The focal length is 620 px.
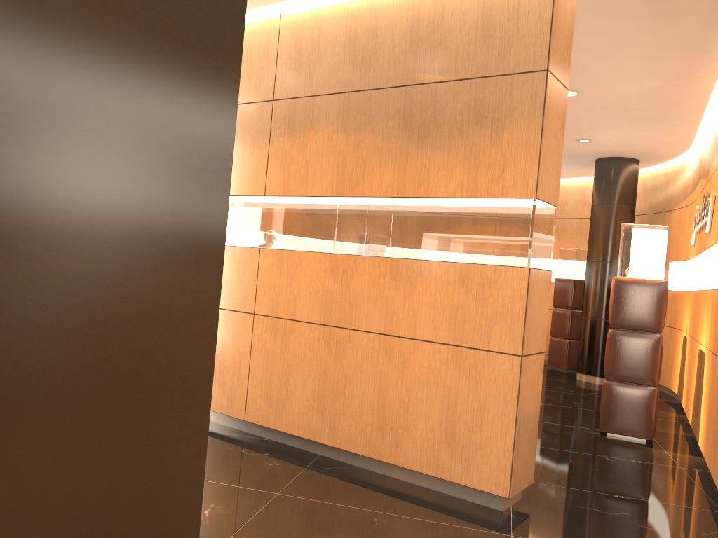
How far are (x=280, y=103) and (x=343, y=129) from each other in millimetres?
678

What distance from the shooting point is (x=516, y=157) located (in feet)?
12.1

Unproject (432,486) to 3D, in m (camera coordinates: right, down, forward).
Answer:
(0.46, 1.38, 3.94)

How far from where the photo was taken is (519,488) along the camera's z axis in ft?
12.2

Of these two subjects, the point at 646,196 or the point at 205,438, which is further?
the point at 646,196

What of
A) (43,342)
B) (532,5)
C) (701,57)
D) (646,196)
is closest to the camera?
(43,342)

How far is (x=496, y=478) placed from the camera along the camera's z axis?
365 cm

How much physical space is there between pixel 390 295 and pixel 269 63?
214 centimetres

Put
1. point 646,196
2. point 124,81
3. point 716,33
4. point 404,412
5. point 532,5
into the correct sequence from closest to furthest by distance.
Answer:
point 124,81, point 532,5, point 404,412, point 716,33, point 646,196

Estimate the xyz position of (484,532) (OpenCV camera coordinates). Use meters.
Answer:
(0.67, 1.42, 3.35)

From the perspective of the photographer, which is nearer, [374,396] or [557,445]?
[374,396]

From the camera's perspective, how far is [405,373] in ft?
13.2

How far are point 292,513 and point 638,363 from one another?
377 cm

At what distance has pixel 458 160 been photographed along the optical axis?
390cm

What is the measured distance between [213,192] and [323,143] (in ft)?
12.5

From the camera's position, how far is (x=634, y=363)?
18.8 feet

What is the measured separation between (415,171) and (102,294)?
139 inches

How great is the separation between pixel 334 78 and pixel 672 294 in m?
6.41

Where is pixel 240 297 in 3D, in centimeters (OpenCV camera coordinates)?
(-93, 22, 491)

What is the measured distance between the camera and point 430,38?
4052 millimetres

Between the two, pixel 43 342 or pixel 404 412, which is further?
pixel 404 412

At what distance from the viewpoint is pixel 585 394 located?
8.06m

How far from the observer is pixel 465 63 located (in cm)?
390
